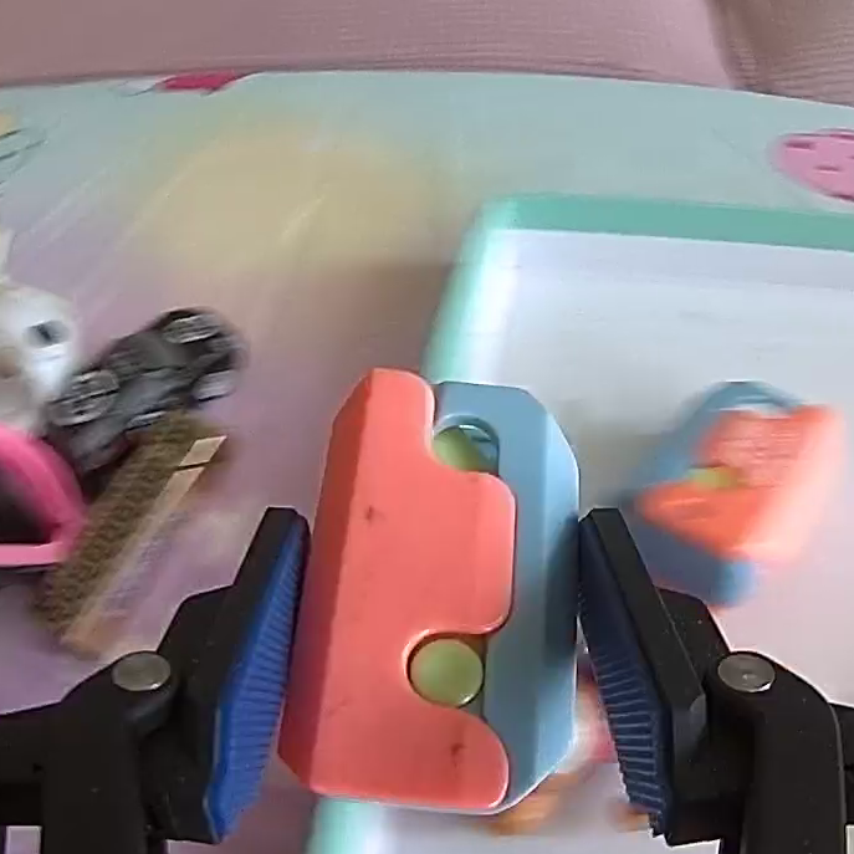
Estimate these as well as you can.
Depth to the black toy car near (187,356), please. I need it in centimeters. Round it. 23 centimeters
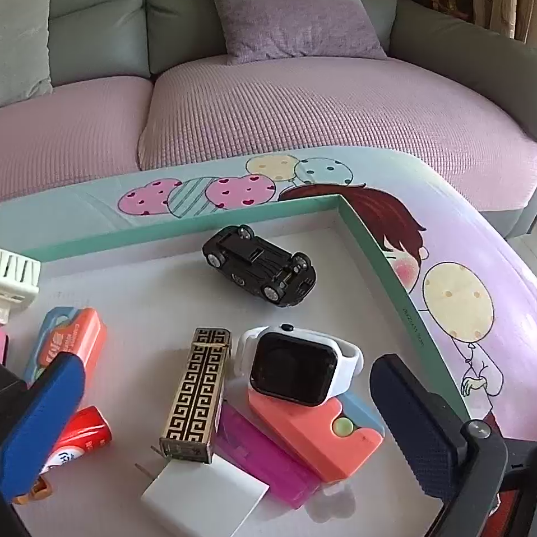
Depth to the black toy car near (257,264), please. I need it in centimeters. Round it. 21 centimeters
